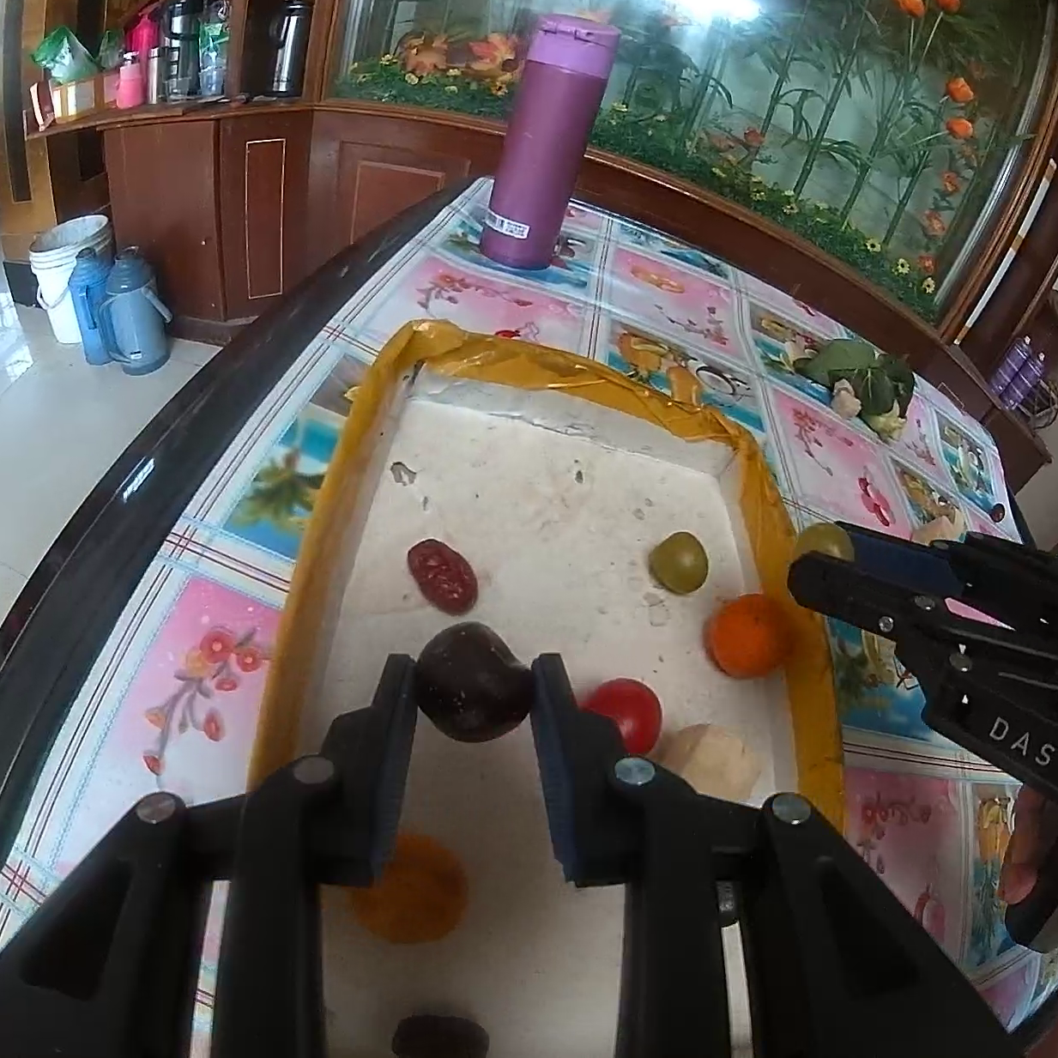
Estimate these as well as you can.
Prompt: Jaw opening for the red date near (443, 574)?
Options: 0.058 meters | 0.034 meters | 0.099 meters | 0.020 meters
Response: 0.020 meters

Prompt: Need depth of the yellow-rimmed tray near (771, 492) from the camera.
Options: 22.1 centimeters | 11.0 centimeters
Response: 22.1 centimeters

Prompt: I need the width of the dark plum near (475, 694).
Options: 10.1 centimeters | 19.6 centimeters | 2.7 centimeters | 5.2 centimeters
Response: 2.7 centimeters

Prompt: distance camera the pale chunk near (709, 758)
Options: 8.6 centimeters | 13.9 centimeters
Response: 13.9 centimeters

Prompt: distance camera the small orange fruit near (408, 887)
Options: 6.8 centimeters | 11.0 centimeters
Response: 11.0 centimeters

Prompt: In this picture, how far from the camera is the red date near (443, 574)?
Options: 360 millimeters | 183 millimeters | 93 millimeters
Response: 183 millimeters

